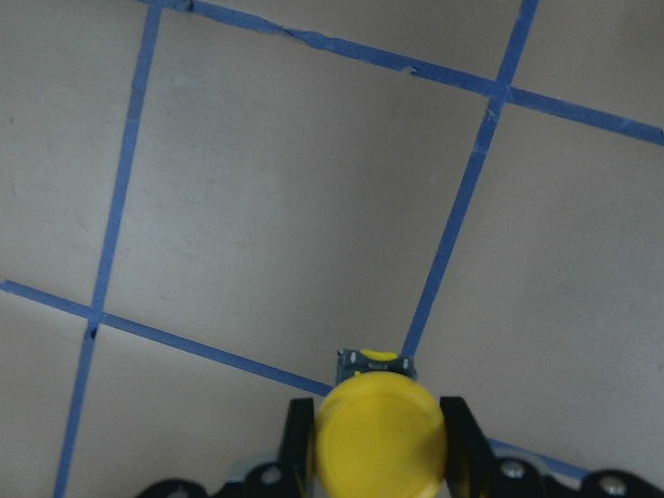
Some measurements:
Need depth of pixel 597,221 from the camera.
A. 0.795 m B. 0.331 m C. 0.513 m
B
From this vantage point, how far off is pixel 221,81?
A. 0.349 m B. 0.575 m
A
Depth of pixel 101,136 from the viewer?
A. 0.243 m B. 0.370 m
B
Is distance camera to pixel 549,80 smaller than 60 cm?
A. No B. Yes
B
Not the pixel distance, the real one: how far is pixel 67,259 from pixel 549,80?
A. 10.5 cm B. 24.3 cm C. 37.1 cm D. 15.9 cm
C
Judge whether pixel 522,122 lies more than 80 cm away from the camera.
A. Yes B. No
B
